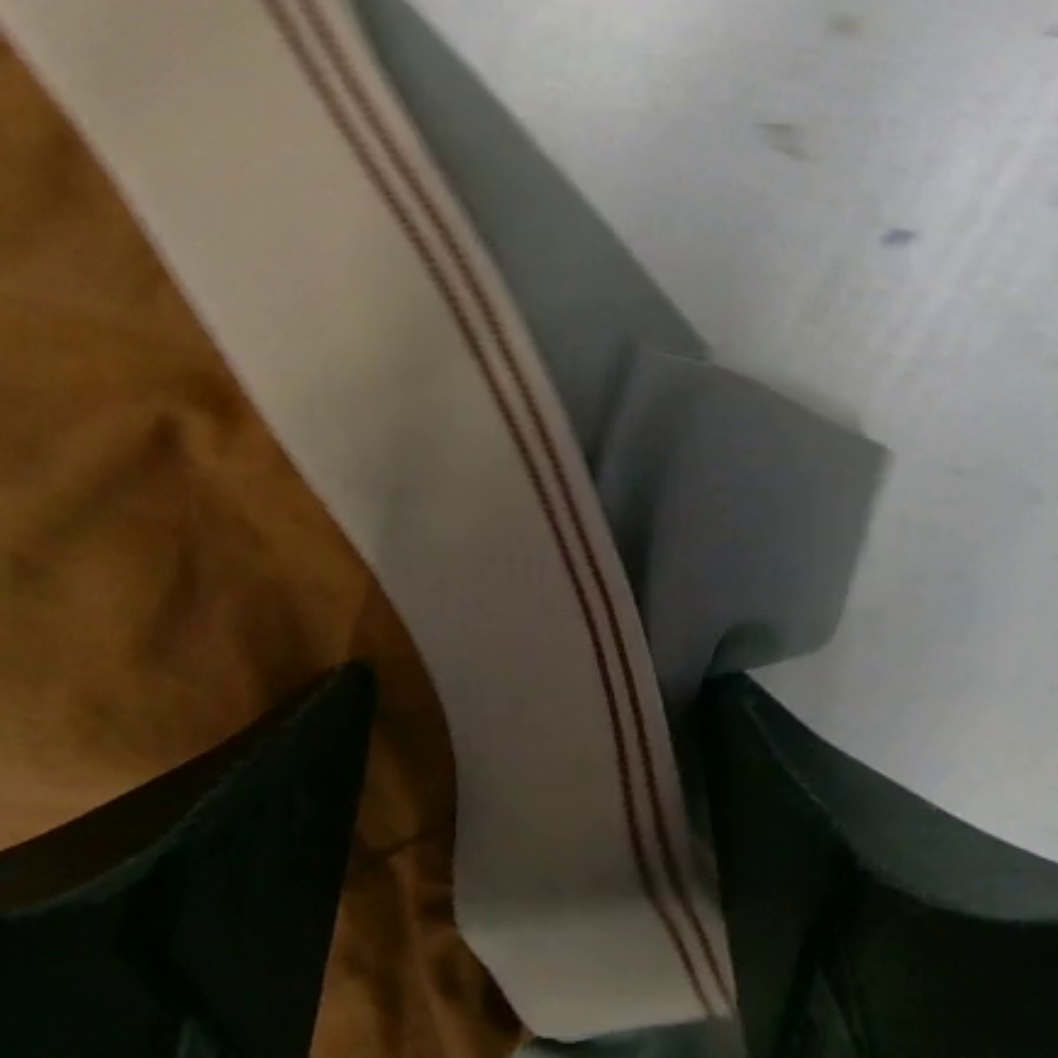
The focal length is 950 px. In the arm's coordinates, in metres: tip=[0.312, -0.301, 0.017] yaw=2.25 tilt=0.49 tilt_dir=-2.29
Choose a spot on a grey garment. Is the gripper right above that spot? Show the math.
Grey garment: at (732, 508)
Going straight down, the gripper lands at: (538, 671)
Offset right in the picture ≈ 0.028 m
Offset up in the picture ≈ 0.030 m
Picture right, in the arm's axes = (cos(yaw), sin(yaw)) = (cos(2.25), sin(2.25)) = (-0.628, 0.778)
Picture up, in the arm's axes = (-sin(yaw), cos(yaw)) = (-0.778, -0.628)
Move = offset right × picture right + offset up × picture up = 0.028 × (-0.628, 0.778) + 0.030 × (-0.778, -0.628) = (-0.041, 0.003) m
New position = tip + move = (0.312, -0.301) + (-0.041, 0.003) = (0.271, -0.298) m
Length of the move = √((-0.041)² + 0.003²) = 0.041 m
Lined up (within 0.02 m)? 0.041 ≥ 0.02, so no
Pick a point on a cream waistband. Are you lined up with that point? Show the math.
Cream waistband: at (503, 654)
Going straight down, the gripper lands at: (538, 671)
Offset right in the picture ≈ -0.003 m
Offset up in the picture ≈ 0.011 m
Picture right, in the arm's axes = (cos(yaw), sin(yaw)) = (cos(2.25), sin(2.25)) = (-0.628, 0.778)
Picture up, in the arm's axes = (-sin(yaw), cos(yaw)) = (-0.778, -0.628)
Move = offset right × picture right + offset up × picture up = -0.003 × (-0.628, 0.778) + 0.011 × (-0.778, -0.628) = (-0.007, -0.009) m
New position = tip + move = (0.312, -0.301) + (-0.007, -0.009) = (0.305, -0.310) m
Length of the move = √((-0.007)² + (-0.009)²) = 0.011 m
Lined up (within 0.02 m)? 0.011 < 0.02, so yes
